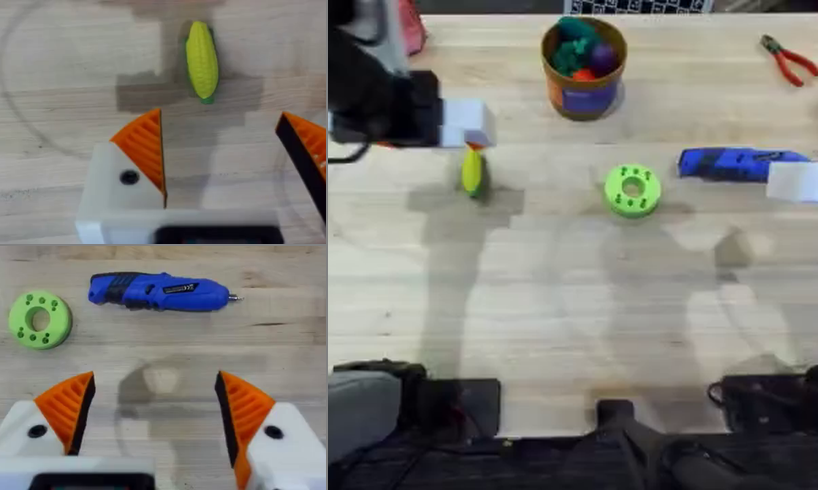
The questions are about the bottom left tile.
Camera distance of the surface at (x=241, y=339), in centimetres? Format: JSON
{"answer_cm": 39.6}
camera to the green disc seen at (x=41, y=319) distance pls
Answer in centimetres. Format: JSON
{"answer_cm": 37.9}
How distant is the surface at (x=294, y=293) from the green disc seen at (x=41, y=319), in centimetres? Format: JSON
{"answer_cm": 40.1}
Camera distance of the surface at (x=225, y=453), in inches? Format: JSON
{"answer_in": 15.4}
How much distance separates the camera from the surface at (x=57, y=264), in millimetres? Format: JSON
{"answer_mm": 385}
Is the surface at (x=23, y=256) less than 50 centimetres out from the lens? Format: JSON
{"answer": true}
